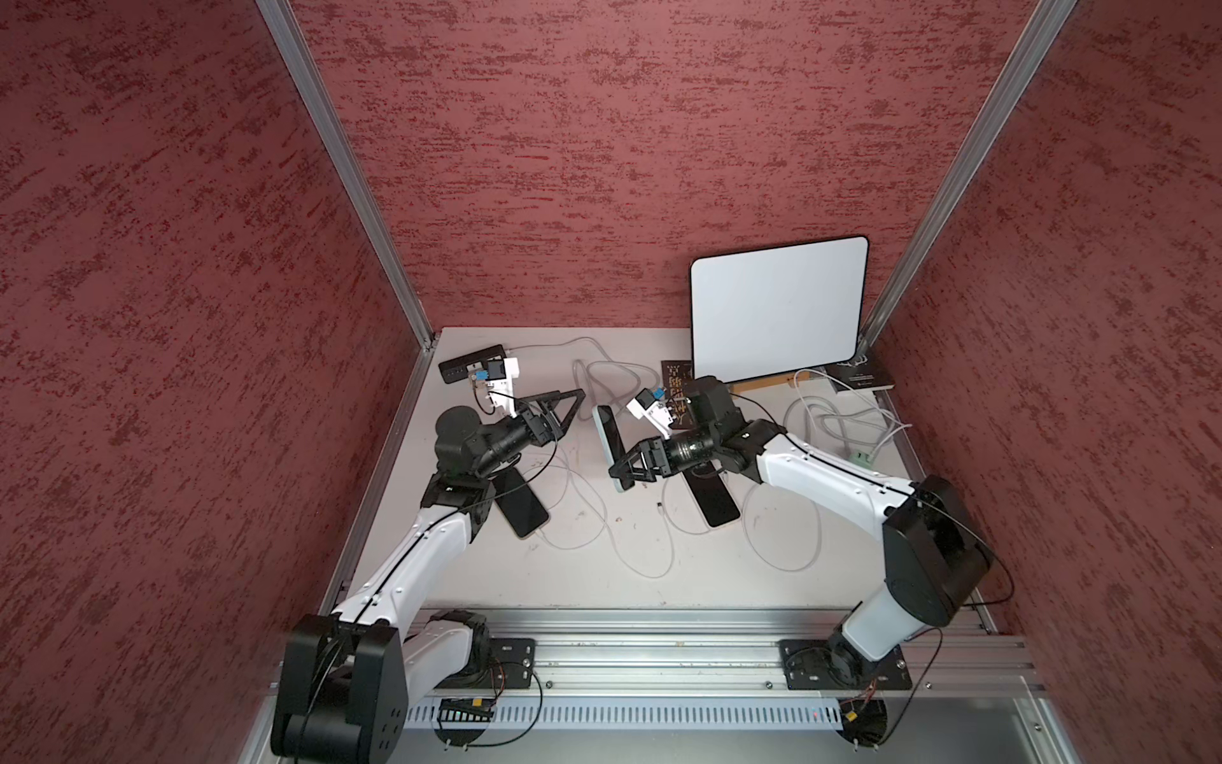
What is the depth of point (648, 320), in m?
1.236
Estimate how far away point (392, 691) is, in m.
0.415
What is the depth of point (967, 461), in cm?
90.6
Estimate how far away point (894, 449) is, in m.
1.026
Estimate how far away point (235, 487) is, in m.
0.661
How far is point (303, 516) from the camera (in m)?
0.804
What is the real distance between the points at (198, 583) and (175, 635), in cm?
5.9
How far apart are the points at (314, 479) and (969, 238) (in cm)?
133.1
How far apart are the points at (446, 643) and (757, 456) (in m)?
0.468
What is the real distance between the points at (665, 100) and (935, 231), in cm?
65.2
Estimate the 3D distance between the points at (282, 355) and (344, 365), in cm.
16.5
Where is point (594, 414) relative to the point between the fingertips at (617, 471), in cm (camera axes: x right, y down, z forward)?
-3.7, -9.7, -1.8
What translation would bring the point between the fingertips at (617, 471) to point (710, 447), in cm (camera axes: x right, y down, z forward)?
14.4, -5.1, -6.9
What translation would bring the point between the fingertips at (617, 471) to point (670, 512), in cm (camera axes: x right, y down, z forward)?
10.4, 11.2, 15.2
